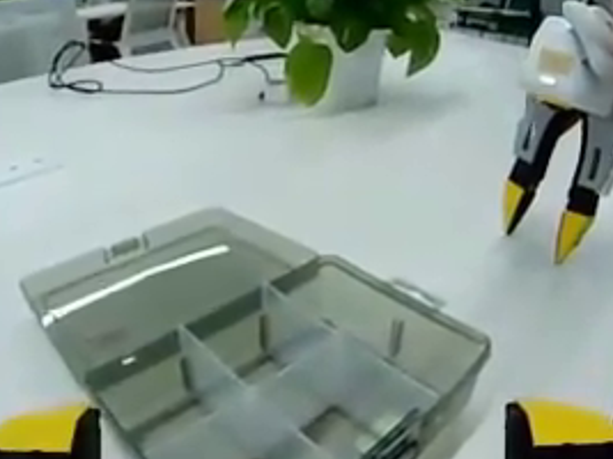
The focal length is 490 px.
camera-to-point at (453,398) distance (cm): 20.6
distance camera to the point at (602,191) (cm): 32.8
deeper of the point at (212,219) and the point at (127,67): point at (127,67)
the point at (269,58) distance from lens (cm): 107.5
